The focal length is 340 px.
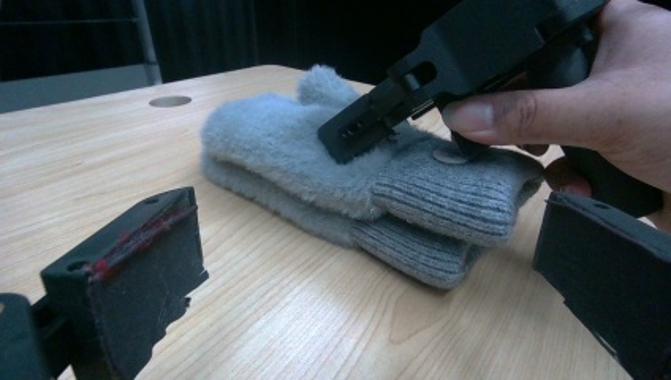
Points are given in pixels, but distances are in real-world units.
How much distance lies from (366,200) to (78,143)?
0.29 m

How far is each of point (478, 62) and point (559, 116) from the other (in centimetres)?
3.5

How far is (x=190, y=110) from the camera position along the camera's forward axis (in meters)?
0.40

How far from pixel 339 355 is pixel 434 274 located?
58mm

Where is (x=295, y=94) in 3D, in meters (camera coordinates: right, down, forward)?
(-0.054, -0.132, 0.474)

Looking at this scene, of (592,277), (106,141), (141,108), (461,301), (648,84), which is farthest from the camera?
(141,108)

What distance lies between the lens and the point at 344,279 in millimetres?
180

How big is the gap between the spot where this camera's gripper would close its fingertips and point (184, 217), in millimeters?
56

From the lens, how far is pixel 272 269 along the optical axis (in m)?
0.18

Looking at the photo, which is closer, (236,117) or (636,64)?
(636,64)

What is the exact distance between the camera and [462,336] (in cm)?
15.2

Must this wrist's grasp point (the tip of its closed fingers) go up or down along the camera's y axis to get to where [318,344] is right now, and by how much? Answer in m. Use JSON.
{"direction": "down", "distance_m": 0.060}

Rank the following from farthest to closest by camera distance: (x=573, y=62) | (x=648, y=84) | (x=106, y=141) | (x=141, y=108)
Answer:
(x=141, y=108) > (x=106, y=141) > (x=573, y=62) > (x=648, y=84)

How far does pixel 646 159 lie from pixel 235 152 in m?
0.20

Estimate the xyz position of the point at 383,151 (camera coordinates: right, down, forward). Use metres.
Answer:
(0.026, -0.020, 0.182)

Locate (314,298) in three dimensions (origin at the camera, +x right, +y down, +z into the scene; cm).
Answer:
(-1.0, 5.3, 16.8)

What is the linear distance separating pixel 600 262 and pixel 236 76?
1.848 ft

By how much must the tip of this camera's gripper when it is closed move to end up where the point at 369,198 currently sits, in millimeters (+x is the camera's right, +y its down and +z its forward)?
(7, -2, 63)

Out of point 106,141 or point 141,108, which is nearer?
point 106,141

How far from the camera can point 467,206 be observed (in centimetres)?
14.7

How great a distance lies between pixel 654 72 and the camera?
0.12 m

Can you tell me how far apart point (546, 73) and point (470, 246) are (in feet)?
0.28

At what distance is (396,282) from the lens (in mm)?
179

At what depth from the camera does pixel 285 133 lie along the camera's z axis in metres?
0.20

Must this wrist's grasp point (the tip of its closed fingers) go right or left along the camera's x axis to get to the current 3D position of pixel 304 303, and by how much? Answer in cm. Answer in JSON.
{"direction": "left", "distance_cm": 2.5}

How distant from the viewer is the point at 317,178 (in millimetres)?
187

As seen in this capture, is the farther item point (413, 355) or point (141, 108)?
point (141, 108)
